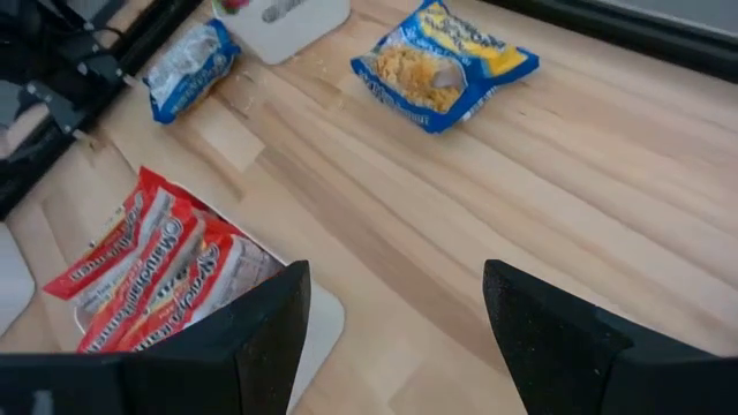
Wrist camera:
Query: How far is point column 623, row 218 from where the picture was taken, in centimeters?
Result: Approx. 26.6 cm
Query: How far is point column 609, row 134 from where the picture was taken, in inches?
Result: Approx. 11.4 in
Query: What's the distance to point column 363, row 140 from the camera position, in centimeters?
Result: Approx. 36.8 cm
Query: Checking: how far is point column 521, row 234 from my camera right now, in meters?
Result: Approx. 0.285 m
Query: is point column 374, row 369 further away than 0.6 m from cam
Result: No
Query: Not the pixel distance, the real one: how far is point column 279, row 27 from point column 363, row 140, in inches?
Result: Approx. 7.3 in
